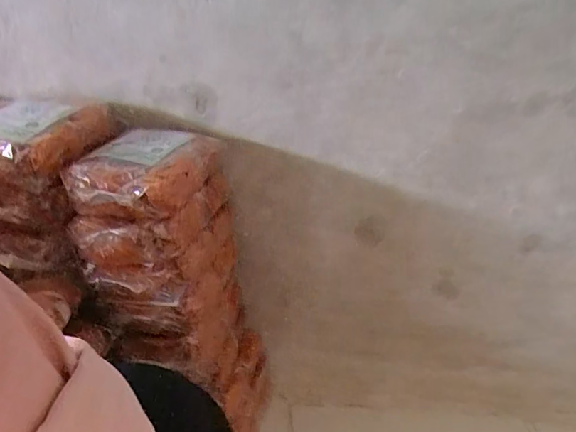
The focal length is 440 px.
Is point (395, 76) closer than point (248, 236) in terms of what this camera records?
Yes

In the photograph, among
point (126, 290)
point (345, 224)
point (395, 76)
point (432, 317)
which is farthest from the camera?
point (432, 317)

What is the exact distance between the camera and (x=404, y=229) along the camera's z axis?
0.62 metres

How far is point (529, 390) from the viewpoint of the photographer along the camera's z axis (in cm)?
71.6

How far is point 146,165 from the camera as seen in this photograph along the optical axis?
475 millimetres

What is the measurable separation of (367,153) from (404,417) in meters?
0.47

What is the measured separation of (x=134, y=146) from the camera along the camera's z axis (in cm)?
52.4

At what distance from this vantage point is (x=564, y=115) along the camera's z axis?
54.5 cm

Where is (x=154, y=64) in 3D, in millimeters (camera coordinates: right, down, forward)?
(-176, -200, 581)

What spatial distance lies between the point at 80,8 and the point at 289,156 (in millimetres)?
324

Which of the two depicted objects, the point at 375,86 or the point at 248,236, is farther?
the point at 248,236

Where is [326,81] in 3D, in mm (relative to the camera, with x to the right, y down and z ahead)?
(49, -170, 555)

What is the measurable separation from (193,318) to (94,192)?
197 millimetres

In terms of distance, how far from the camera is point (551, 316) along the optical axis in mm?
666

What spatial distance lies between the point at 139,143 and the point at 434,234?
0.41 metres

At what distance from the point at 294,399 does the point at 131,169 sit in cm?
52.0

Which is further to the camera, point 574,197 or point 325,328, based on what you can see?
point 325,328

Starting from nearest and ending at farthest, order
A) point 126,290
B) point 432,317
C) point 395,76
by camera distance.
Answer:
point 126,290, point 395,76, point 432,317

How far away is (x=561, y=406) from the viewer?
2.350ft

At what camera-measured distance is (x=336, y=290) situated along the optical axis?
70.3cm

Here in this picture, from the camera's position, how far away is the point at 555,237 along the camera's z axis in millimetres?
612

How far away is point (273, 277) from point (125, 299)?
251 mm

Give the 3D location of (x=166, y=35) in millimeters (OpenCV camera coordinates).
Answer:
(-152, -225, 549)
